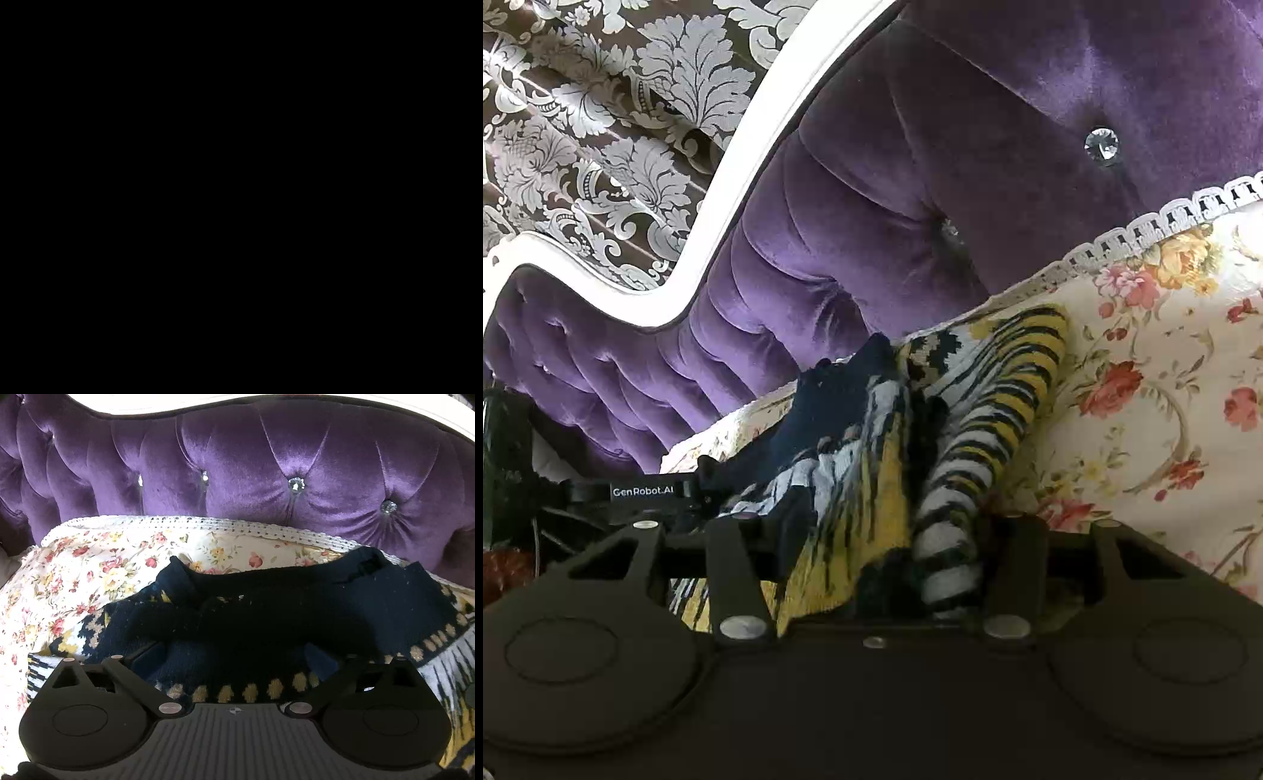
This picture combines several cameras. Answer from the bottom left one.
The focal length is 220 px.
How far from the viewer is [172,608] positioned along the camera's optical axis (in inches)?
6.33

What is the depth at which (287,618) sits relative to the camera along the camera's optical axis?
14.2cm

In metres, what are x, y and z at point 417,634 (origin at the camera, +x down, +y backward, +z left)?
(0.030, -0.115, -0.130)

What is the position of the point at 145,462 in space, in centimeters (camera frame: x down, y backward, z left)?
(-15.3, -21.2, 10.6)

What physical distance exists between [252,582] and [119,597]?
119 millimetres

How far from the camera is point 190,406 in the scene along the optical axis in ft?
0.545

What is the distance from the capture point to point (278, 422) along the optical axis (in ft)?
0.480

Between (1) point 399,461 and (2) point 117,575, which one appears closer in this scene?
(1) point 399,461

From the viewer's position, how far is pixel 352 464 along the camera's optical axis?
0.143 m

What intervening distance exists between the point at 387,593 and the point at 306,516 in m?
0.103

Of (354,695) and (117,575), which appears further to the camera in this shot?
(117,575)

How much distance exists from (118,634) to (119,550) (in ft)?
0.372

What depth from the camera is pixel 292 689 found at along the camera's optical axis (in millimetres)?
114

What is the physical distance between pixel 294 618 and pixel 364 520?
0.122m

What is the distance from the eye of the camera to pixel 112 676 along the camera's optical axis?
3.03 inches

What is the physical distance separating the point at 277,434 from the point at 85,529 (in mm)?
269

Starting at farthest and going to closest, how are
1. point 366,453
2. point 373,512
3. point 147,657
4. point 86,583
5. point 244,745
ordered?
point 86,583, point 373,512, point 366,453, point 147,657, point 244,745

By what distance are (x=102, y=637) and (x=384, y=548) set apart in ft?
0.872

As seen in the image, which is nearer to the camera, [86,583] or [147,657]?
[147,657]

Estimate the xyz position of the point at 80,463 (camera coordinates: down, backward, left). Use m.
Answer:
(-0.183, -0.215, 0.219)

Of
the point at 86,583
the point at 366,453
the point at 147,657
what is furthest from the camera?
the point at 86,583

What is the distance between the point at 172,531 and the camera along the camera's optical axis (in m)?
0.218

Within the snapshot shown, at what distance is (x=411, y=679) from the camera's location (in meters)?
0.064
